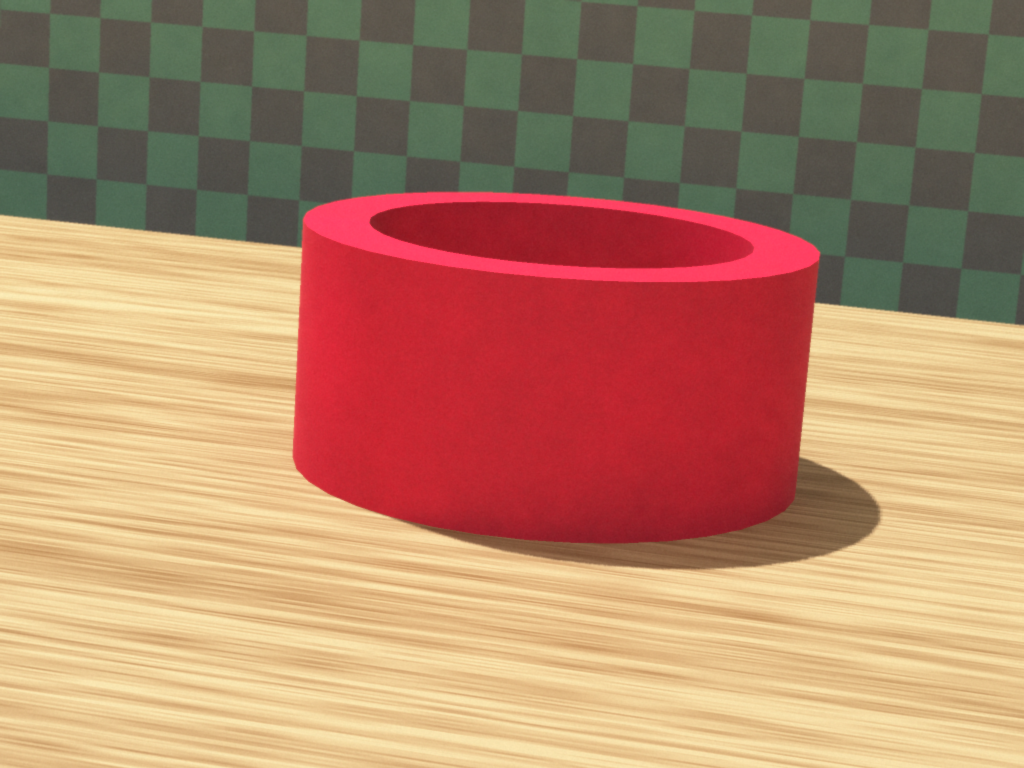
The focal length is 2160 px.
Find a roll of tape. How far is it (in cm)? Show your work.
Position in the image: (552, 365)
Edges: (297, 351), (805, 385)
Span in the image = √((805 − 297)² + (385 − 351)²) = 509 px
Real span ≈ 9.8 cm
Distance from the camera = focal length × real span / span in the image = 2160 × 9.8 / 509 = 41.6 cm
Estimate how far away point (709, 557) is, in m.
0.39
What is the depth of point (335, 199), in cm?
78.2
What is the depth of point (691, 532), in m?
0.40
